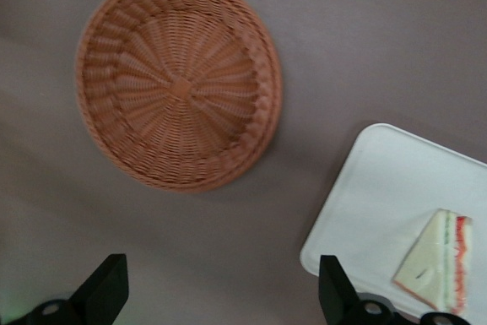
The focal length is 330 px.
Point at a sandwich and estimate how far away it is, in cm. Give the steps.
Pixel: (436, 259)
Opposite edges: (422, 301), (471, 226)
Size in the image = √((471 − 422)² + (301 − 226)²) = 90 px
Actual size ≈ 13.4 cm
Depth = focal length × actual size ÷ size in the image = 330 × 13.4 ÷ 90 = 49.1 cm
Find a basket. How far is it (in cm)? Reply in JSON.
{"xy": [180, 81], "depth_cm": 48.0}
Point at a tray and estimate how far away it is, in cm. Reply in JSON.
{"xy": [382, 192], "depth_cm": 49.5}
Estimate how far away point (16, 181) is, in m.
0.578
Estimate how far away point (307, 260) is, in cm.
53.5
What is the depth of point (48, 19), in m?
0.500
